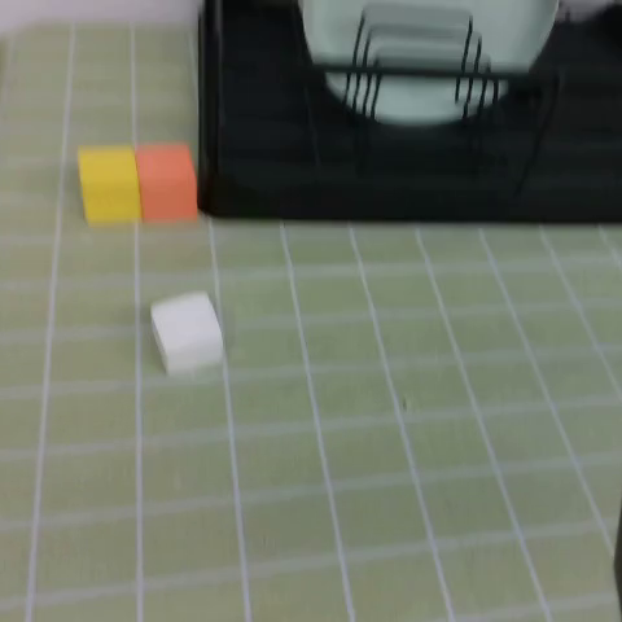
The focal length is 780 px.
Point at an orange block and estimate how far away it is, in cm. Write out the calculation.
Location: (166, 165)
Edges: (164, 144), (169, 220)
Apparent span = √((169 - 164)² + (220 - 144)²) = 76 px
Real span ≈ 5.2 cm
Distance from the camera = focal length · real span / apparent span = 780 · 5.2 / 76 = 53.4 cm
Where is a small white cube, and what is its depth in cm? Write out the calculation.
Location: (185, 324)
Edges: (178, 297), (198, 368)
Apparent span = √((198 - 178)² + (368 - 297)²) = 74 px
Real span ≈ 4.4 cm
Distance from the camera = focal length · real span / apparent span = 780 · 4.4 / 74 = 46.4 cm
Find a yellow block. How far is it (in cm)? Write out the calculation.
Location: (108, 174)
Edges: (106, 148), (113, 223)
Apparent span = √((113 - 106)² + (223 - 148)²) = 75 px
Real span ≈ 5.0 cm
Distance from the camera = focal length · real span / apparent span = 780 · 5.0 / 75 = 52.0 cm
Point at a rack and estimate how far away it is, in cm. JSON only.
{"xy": [598, 136], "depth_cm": 67.9}
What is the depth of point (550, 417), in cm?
49.7
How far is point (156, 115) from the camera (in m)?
0.63
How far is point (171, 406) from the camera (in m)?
0.46
